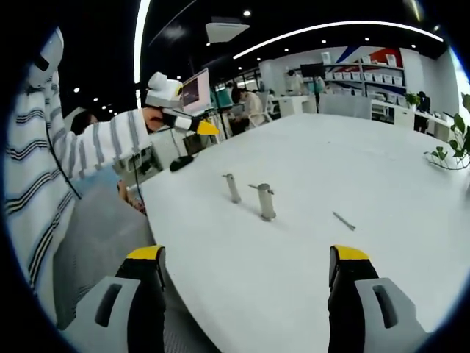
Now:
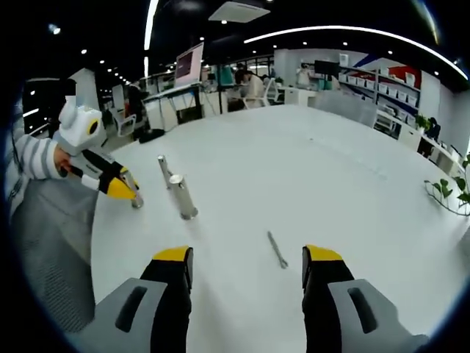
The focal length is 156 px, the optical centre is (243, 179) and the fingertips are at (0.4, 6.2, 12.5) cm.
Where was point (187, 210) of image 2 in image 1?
[270, 213]
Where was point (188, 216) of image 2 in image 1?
[269, 218]
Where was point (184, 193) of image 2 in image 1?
[269, 198]
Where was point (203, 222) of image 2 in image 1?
[283, 220]
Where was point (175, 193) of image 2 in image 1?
[260, 198]
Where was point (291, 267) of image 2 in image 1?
[357, 228]
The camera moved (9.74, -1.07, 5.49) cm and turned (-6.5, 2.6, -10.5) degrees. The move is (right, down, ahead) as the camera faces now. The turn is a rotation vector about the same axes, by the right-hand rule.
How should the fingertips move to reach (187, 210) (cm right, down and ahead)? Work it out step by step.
Match in image 1: (270, 213)
Lens distortion: small
Without the rotation = (270, 213) rotated by (6.5, -2.6, 10.5) degrees = (257, 198)
Shift in x = 257 - 187 = 70 px
Pixels from centre = 257 - 243 = 14 px
Depth = (focal length · move right - pixels from centre · move ahead) / shift = (156 · 9.74 - 14 · 5.49) / 70 = (1519.44 - 76.86) / 70 = 1442.58 / 70 = 20.6 cm
Right of the camera ≈ -7.8 cm
Down from the camera ≈ 4.4 cm
Offset = (right, down, depth) - fingertips = (-7.8, 4.4, 20.6) - (0.4, 6.2, 12.5) = (-8.2, -1.8, 8.1) cm
Between the fingers? no
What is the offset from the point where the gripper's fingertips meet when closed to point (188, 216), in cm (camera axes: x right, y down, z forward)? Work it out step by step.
Match in image 1: (269, 218)
Lens distortion: small
Without the rotation = (269, 218) rotated by (6.5, -2.6, 10.5) degrees = (256, 203)
Shift in x = 256 - 188 = 68 px
Pixels from centre = 256 - 243 = 13 px
Depth = (focal length · move right - pixels from centre · move ahead) / shift = (156 · 9.74 - 13 · 5.49) / 68 = (1519.44 - 71.37) / 68 = 1448.07 / 68 = 21.3 cm
Right of the camera ≈ -8.0 cm
Down from the camera ≈ 5.4 cm
Offset = (right, down, depth) - fingertips = (-8.0, 5.4, 21.3) - (0.4, 6.2, 12.5) = (-8.4, -0.8, 8.8) cm
Between the fingers? no
